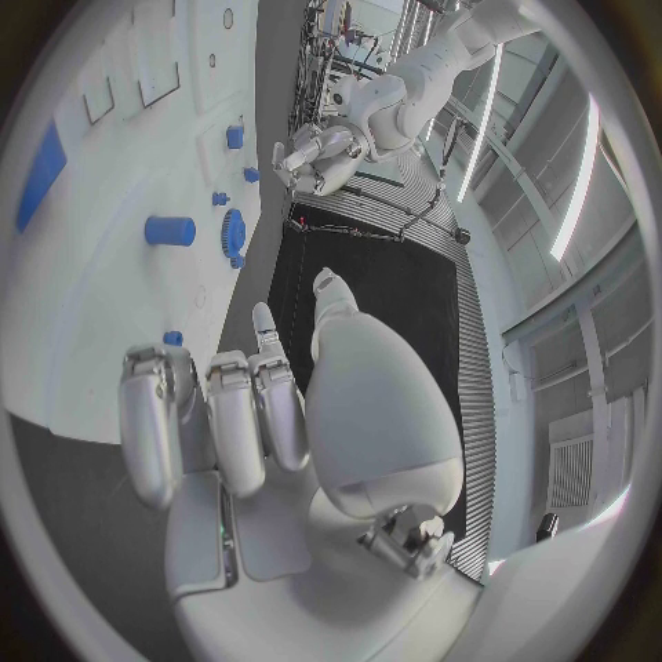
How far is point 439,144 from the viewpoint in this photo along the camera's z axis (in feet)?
9.05

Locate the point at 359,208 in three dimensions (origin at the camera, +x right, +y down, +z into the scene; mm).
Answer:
(228, -649, 1120)

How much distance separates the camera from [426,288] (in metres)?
1.15

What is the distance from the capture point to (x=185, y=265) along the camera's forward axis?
15.7cm

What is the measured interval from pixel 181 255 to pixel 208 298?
0.272ft

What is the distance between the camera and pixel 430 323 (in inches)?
43.08

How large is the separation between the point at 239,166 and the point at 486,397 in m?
1.79

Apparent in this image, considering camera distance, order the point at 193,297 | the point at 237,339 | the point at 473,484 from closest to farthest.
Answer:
the point at 193,297 < the point at 237,339 < the point at 473,484

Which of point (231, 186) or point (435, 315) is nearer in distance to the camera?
point (231, 186)

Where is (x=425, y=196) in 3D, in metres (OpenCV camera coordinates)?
(1.230, -1.319, 1.852)

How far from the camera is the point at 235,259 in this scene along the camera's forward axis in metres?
0.27

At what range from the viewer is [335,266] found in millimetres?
1035

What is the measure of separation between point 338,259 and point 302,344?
1.485ft

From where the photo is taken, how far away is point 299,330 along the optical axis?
92.3cm

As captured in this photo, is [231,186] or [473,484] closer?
[231,186]

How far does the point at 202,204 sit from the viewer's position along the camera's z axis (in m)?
0.16

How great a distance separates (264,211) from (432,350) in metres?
1.10
